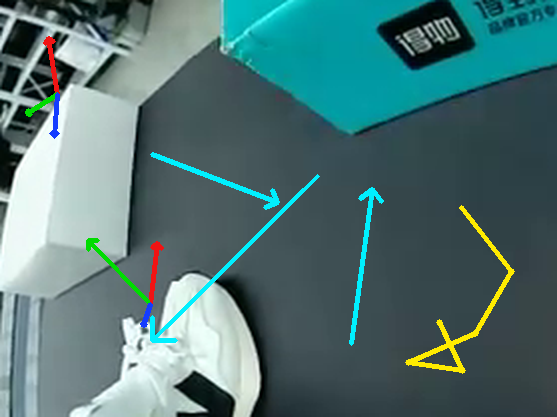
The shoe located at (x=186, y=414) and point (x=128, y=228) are 39.0 cm apart.
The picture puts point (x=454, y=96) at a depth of 33.4 cm.
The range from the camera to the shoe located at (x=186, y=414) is 33.2 cm.
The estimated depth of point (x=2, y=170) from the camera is 315.0 cm.
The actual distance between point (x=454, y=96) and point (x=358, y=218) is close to 14.1 cm.
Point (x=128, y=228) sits 65.2 cm from the camera.
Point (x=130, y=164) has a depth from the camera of 69.7 cm.
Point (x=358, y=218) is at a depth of 36.6 cm.
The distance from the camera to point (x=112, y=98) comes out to 72.0 cm.
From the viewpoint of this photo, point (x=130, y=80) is 301.3 cm away.
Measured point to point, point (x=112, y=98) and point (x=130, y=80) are 256.0 cm apart.
